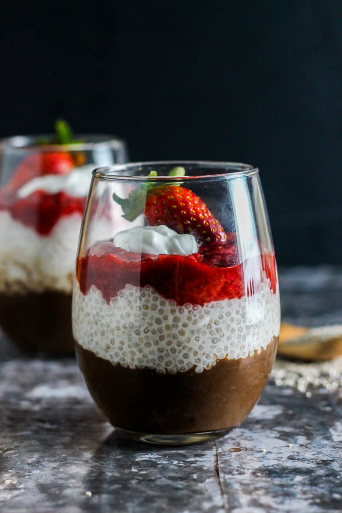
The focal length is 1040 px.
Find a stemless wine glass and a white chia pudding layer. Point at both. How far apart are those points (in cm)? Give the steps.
Stemless wine glass: at (175, 299), depth ≈ 42.3 cm
White chia pudding layer: at (174, 328), depth ≈ 42.5 cm
Offset across the image ≈ 1.2 cm
Depth offset = 42.5 − 42.3 = 0.2 cm
Straight-line distance = √(offset across the image² + depth offset²) = √(1.2² + 0.2²) = 1.2 cm
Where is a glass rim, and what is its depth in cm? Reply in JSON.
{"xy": [210, 164], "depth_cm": 47.6}
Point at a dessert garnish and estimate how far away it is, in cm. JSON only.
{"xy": [172, 208], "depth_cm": 42.7}
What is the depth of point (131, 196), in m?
0.436
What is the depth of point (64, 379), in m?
0.549
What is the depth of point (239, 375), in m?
0.441
